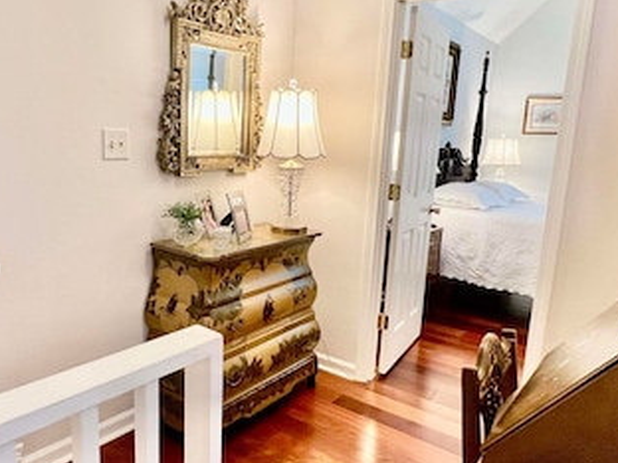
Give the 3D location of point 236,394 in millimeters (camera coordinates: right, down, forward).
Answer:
(-334, 715, 2155)

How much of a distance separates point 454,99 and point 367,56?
2987 mm

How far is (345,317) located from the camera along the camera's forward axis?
2862mm

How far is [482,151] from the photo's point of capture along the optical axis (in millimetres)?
6104

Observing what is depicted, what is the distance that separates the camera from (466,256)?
3935mm

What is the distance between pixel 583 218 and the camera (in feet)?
7.20

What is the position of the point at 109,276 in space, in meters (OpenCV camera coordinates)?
(-0.83, 0.18, 1.95)

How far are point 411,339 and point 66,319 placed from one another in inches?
89.0

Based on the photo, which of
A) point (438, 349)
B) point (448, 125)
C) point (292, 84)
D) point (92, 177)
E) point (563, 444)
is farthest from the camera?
point (448, 125)

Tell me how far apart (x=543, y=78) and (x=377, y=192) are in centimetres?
405

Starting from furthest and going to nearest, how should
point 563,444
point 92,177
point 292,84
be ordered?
1. point 292,84
2. point 92,177
3. point 563,444

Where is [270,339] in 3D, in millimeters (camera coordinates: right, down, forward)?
(-205, 514, 2370)

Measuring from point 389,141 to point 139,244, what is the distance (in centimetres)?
137

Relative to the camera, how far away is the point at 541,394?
1112 millimetres

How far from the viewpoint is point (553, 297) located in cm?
229

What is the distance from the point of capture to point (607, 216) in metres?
2.16

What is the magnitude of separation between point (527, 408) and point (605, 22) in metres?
1.66

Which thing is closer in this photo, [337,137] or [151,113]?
[151,113]

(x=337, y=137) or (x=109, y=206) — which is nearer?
(x=109, y=206)

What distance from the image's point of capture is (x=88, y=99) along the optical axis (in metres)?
1.76

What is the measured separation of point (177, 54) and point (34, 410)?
166 cm

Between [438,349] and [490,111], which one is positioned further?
[490,111]

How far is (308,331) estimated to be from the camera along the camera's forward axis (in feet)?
8.54
